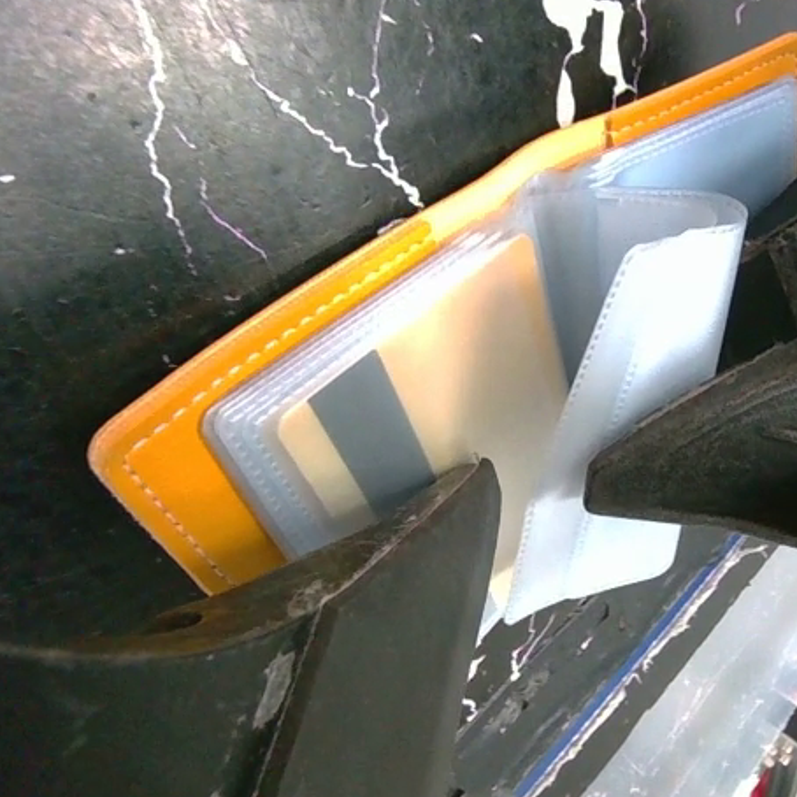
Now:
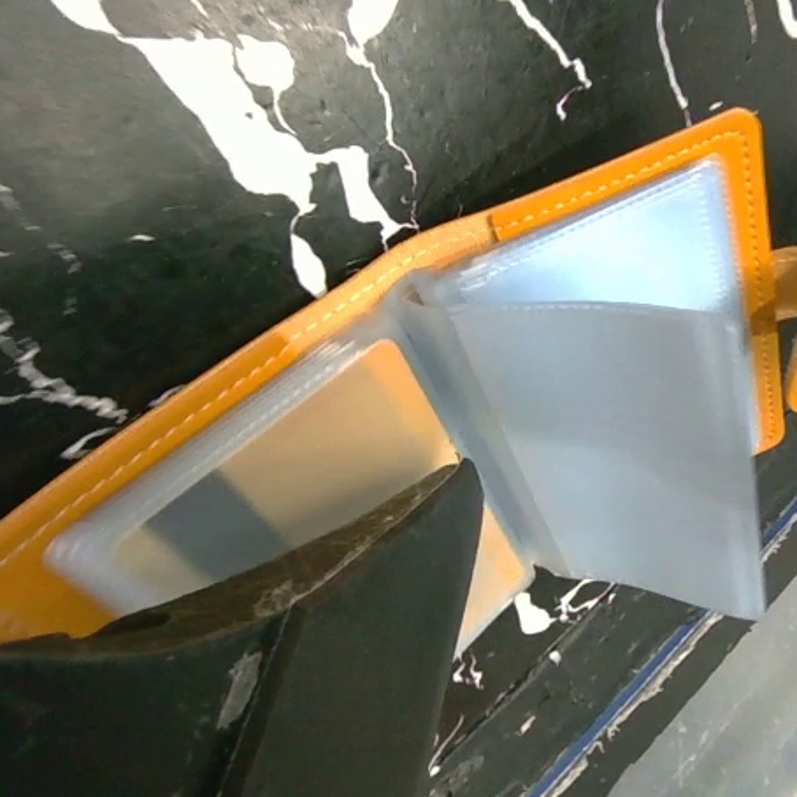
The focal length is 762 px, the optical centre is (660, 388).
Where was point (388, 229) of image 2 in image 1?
[619, 86]
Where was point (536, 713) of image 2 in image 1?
[594, 633]
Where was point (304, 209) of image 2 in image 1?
[575, 48]
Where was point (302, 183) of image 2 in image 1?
[581, 23]
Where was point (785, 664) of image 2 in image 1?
[761, 633]
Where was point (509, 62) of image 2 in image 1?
out of view
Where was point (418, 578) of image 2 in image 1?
on the gripper
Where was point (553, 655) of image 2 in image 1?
hidden
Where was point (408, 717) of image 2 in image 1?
on the gripper
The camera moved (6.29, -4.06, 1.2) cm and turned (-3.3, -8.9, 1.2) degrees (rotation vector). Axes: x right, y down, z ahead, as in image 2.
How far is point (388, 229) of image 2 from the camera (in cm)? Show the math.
Match in image 1: (619, 86)
Lens distortion: small
Without the rotation = (619, 86) rotated by (3.3, 8.9, -1.2) degrees = (731, 33)
Shift in x = 731 - 388 = 343 px
Pixels from centre = 731 - 660 = 71 px
Depth = (focal length * move right - pixels from centre * move ahead) / shift = (762 * 6.29 - 71 * 1.2) / 343 = (4792.98 - 85.2) / 343 = 4707.78 / 343 = 13.7 cm
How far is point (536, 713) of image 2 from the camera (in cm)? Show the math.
Match in image 1: (594, 633)
Lens distortion: small
Without the rotation = (594, 633) rotated by (3.3, 8.9, -1.2) degrees = (717, 585)
Shift in x = 717 - 536 = 181 px
Pixels from centre = 717 - 660 = 57 px
Depth = (focal length * move right - pixels from centre * move ahead) / shift = (762 * 6.29 - 57 * 1.2) / 181 = (4792.98 - 68.4) / 181 = 4724.58 / 181 = 26.1 cm
